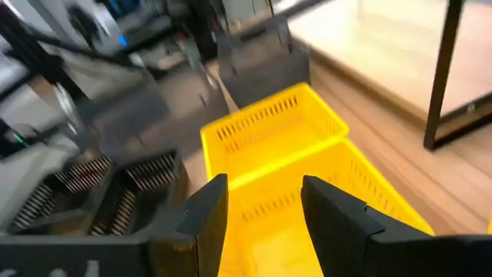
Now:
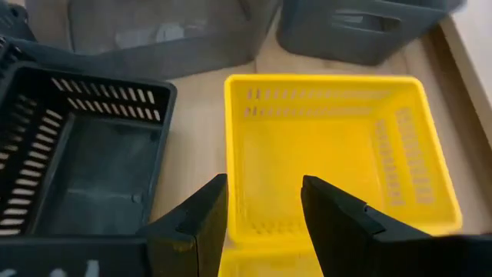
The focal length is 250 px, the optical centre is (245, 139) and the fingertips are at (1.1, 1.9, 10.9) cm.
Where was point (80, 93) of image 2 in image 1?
[139, 174]
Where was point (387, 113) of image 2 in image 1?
[309, 114]
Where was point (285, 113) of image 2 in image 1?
[249, 141]
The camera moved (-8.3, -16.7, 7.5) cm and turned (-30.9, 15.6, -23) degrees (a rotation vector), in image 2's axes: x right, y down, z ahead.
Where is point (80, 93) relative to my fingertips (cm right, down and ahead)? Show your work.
Same point in image 1: (139, 174)
Lens distortion: small
With the camera's turn undone = (139, 174) rotated by (30.9, -15.6, 23) degrees = (47, -51)
Parallax in y = -51 - 93 = -144 px
Pixels from centre = -51 - 139 = -190 px
Depth = (focal length * move down - pixels from centre * move ahead) / parallax = (250 * (-16.7) - (-190) * 7.5) / (-144) = (-4175 - (-1425)) / (-144) = -2750 / (-144) = 19.1 cm
Right of the camera = (x - centre x) * depth / focal length = (80 - 245) * 19.1 / 250 = -12.6 cm
Down from the camera = (y - centre y) * depth / focal length = (93 - 139) * 19.1 / 250 = -3.5 cm
Offset = (right, down, depth) - fingertips = (-12.6, -3.5, 19.1) - (1.1, 1.9, 10.9) = (-13.7, -5.4, 8.2) cm
Between the fingers? no
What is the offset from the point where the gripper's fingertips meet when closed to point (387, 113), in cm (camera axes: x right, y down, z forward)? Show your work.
Same point in image 1: (309, 114)
Lens distortion: small
With the camera's turn undone = (309, 114) rotated by (30.9, -15.6, 23) degrees = (281, -18)
Parallax in y = -18 - 113 = -131 px
Pixels from centre = -18 - 139 = -157 px
Depth = (focal length * move down - pixels from centre * move ahead) / parallax = (250 * (-16.7) - (-157) * 7.5) / (-131) = (-4175 - (-1177.5)) / (-131) = -2997.5 / (-131) = 22.9 cm
Right of the camera ~ 13.2 cm
Down from the camera ~ -2.4 cm
Offset = (right, down, depth) - fingertips = (13.2, -2.4, 22.9) - (1.1, 1.9, 10.9) = (12.1, -4.3, 12.0) cm
Between the fingers? no
